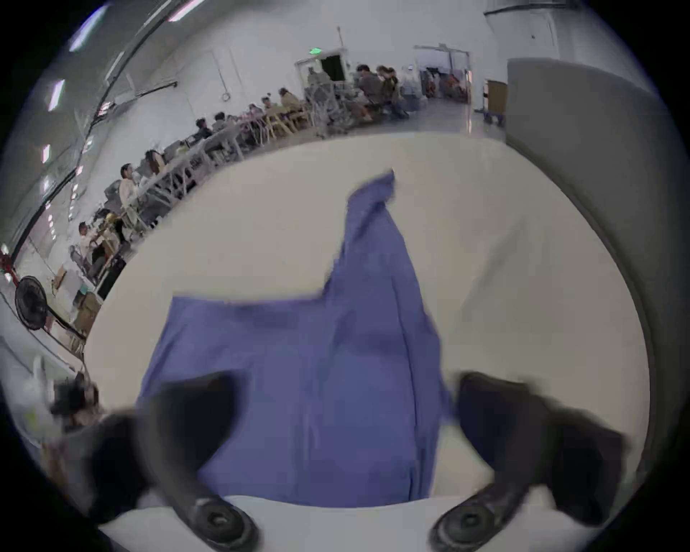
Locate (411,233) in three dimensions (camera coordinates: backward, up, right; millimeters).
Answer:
(-387, 86, 132)

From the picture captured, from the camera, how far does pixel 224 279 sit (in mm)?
411

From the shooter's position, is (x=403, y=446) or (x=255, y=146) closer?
(x=403, y=446)

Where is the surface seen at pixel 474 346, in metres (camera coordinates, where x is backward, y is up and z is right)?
(-0.230, -0.095, 0.175)

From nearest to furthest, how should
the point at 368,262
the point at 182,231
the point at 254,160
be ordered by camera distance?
the point at 368,262 → the point at 182,231 → the point at 254,160

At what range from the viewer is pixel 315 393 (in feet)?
0.773

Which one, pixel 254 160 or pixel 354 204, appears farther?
pixel 254 160

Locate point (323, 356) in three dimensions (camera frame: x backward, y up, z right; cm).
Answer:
(-26.7, -11.0, -2.9)

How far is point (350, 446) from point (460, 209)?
49.0cm

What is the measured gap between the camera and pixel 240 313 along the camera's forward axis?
34.3 centimetres

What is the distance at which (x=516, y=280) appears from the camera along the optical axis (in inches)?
10.66

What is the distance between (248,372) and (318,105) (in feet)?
11.293

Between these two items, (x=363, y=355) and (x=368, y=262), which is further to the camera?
(x=368, y=262)

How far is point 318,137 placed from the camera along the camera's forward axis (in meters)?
3.223

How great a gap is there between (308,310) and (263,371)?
0.119 metres

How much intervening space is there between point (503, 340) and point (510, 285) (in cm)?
10.1

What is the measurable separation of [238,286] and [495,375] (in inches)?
18.51

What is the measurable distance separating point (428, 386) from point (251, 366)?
0.255 m

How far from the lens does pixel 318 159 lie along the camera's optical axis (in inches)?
31.25

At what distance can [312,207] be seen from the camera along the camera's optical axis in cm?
51.8

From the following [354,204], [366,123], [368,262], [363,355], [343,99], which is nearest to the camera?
[363,355]

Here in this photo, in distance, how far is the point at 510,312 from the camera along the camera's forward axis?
0.242m

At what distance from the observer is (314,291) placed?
342 mm
